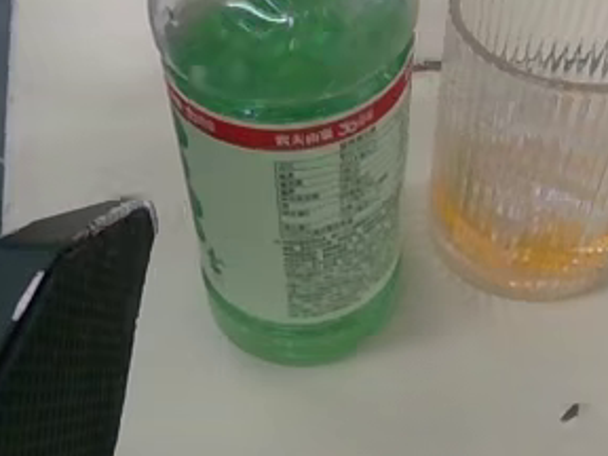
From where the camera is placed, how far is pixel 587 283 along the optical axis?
0.879ft

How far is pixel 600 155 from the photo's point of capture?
21.8cm

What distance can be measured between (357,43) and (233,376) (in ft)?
0.394

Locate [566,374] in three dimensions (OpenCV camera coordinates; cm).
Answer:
(8.1, 4.5, 25.4)

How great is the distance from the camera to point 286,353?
25.2 cm

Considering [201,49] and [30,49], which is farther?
[30,49]

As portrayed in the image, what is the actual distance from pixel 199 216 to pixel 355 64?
0.066 m

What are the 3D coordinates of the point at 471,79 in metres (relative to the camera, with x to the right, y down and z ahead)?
(0.046, -0.040, 0.221)

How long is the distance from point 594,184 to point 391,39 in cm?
8.4

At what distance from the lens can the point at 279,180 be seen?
19.3cm

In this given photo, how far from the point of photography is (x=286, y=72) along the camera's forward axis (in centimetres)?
17.3

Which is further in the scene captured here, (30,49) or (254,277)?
(30,49)

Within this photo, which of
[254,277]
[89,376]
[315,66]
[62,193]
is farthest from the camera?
[62,193]

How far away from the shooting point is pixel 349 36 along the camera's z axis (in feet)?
0.565

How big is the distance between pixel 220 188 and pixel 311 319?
0.188 ft

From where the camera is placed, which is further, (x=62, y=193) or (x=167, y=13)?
(x=62, y=193)

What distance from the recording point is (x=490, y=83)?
21.5 centimetres

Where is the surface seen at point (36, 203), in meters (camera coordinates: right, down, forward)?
(-0.092, -0.009, 0.293)

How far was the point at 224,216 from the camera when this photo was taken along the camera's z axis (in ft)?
0.684

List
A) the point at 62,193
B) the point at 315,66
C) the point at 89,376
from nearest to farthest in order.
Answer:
the point at 89,376 < the point at 315,66 < the point at 62,193

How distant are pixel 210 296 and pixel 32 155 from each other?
10.1 centimetres

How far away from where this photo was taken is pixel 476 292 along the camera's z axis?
10.74 inches
